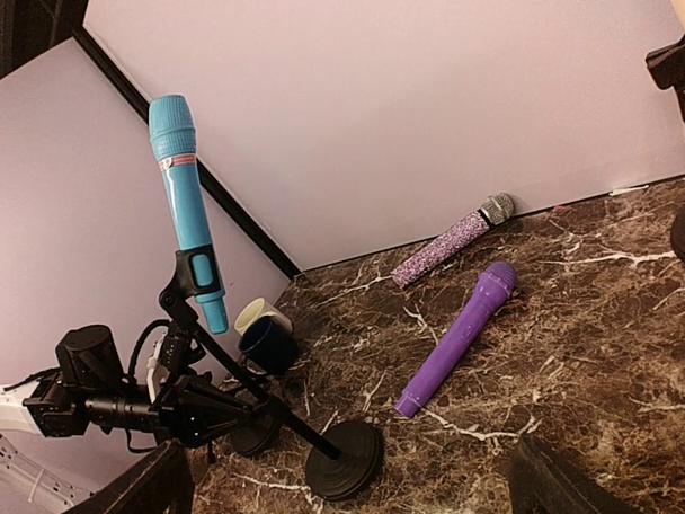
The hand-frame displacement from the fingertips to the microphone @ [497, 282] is 0.182m right, 0.123m down and 0.347m forward.
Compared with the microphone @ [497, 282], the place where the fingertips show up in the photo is lower.
